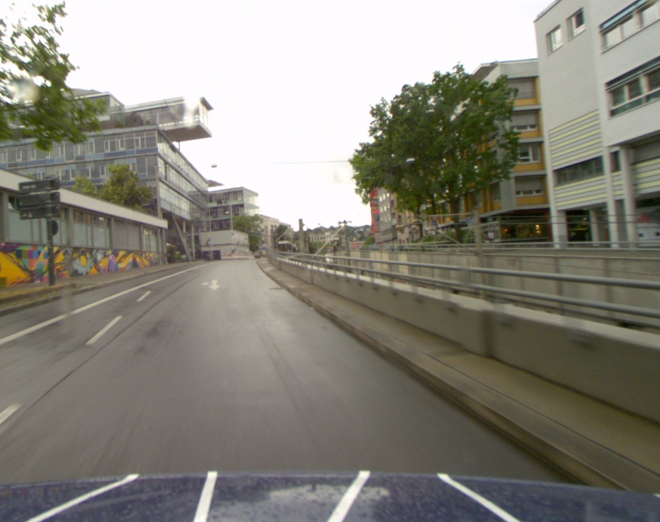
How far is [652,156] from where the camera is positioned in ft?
94.8

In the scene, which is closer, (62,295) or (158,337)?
(158,337)

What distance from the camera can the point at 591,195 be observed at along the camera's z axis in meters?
34.3

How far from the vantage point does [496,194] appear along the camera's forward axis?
55.8 meters

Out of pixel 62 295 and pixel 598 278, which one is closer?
pixel 62 295

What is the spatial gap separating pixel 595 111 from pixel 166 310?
31547mm

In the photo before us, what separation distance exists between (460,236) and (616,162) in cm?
1769

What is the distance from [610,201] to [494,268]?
1547 cm

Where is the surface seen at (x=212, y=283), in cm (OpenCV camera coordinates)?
(-515, 100, 1864)

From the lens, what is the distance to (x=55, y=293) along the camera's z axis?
14.1 m

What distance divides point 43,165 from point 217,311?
59.7 metres

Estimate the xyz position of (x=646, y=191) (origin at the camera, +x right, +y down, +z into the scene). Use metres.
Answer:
(16.12, -3.80, 29.41)

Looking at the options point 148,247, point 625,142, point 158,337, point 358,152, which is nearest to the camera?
point 158,337

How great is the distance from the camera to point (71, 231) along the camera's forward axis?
80.1 feet

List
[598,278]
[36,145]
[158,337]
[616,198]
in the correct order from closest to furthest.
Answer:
[158,337]
[36,145]
[598,278]
[616,198]

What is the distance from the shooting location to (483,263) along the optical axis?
21.6 meters

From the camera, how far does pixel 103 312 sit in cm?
1099

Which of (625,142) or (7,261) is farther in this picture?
(625,142)

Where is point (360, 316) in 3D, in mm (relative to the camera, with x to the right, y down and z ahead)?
(473, 1118, 9661)

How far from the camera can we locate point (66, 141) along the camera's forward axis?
8.86m

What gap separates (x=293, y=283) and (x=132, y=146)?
2220 inches

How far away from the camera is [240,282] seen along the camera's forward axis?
19875mm

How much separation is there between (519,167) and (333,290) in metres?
43.9
